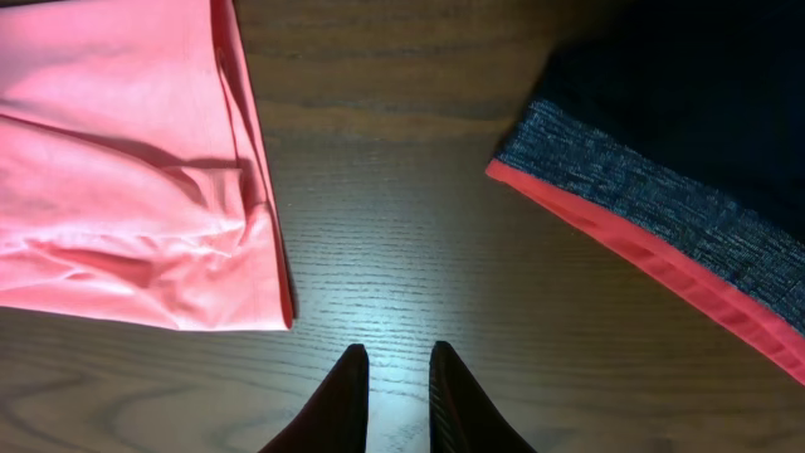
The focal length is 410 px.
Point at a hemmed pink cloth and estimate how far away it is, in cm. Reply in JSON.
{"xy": [711, 295], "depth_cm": 21.9}
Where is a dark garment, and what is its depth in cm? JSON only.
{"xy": [686, 83], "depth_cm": 17.7}
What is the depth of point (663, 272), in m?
0.222
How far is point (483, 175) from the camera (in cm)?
23.0
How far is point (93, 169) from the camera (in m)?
0.255
